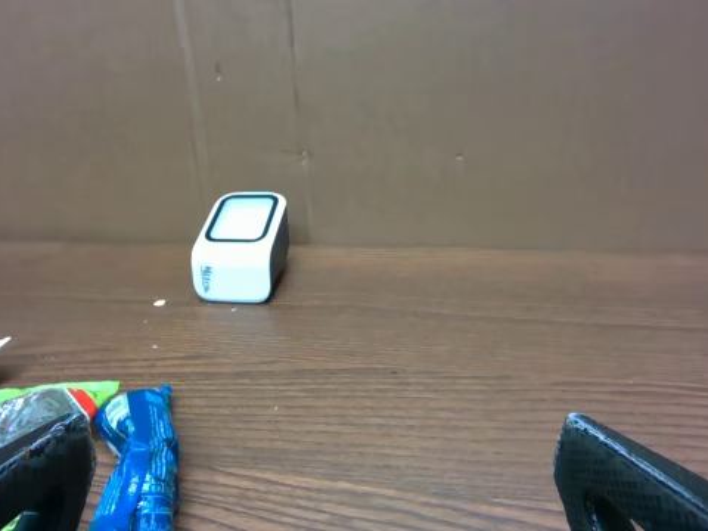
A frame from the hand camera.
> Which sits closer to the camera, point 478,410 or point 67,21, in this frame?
point 478,410
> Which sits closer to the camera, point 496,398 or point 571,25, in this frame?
point 496,398
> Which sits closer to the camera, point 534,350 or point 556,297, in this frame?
point 534,350
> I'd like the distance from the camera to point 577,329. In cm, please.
45.5
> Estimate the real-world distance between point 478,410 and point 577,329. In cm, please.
15.4
